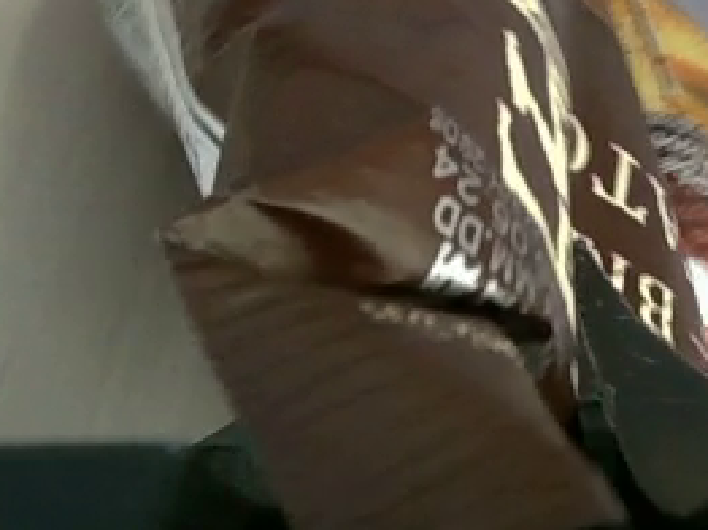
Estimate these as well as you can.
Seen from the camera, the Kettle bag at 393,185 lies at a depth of 8.4 cm.
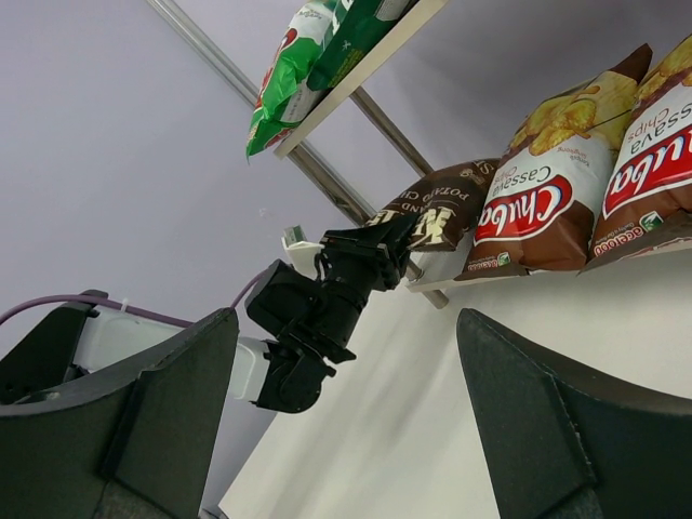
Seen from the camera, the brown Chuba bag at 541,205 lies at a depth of 41.7 cm.
